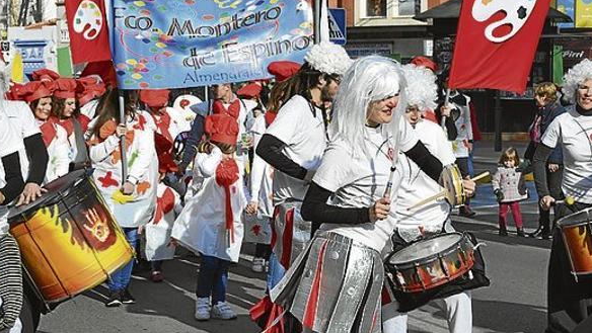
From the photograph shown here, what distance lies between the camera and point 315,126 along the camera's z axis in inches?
278

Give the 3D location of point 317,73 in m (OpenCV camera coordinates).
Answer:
(0.13, -0.55, 7.11)

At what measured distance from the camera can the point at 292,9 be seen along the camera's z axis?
10.1m

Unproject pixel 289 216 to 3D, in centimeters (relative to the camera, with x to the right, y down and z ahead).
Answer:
(-4, 30, 720)

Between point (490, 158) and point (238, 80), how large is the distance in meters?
17.7

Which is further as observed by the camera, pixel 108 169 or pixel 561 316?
pixel 108 169

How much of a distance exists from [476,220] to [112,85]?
20.9ft

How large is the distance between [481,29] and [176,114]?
601 centimetres

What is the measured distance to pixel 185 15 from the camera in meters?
9.83

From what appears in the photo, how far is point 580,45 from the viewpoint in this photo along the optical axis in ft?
116

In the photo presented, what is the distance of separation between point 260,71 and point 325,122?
2874 millimetres

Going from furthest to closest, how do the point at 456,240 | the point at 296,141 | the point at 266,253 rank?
the point at 266,253
the point at 296,141
the point at 456,240

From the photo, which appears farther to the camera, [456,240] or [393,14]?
[393,14]

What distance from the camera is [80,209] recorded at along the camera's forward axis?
234 inches

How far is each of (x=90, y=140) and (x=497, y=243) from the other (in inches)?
202

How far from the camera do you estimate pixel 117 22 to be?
31.5ft

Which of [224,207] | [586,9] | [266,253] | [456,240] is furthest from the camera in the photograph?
[586,9]

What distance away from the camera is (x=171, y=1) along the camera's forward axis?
9.82 metres

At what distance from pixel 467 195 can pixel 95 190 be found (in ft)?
6.21

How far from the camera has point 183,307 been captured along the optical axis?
371 inches

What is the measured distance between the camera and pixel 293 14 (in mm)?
10068

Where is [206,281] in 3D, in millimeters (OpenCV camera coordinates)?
(-664, 855, 8871)
